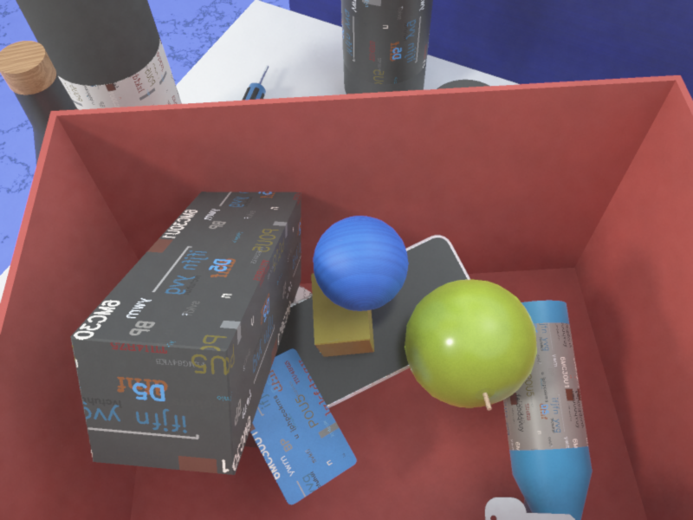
measured depth of the card located at 298,431 (inches): 16
which farther the spot at pixel 18,127 or the box located at 192,334: spot at pixel 18,127
which farther the spot at pixel 126,314 or the spot at pixel 76,191: spot at pixel 76,191
farther from viewpoint the spot at pixel 149,148 vs the ball located at 360,263: spot at pixel 149,148
the spot at pixel 347,80 vs the spot at pixel 214,253 nearer: spot at pixel 214,253
the spot at pixel 434,98 depth from viewpoint (inches): 15
d(the box located at 192,334, the card located at 298,431) (inches): 6
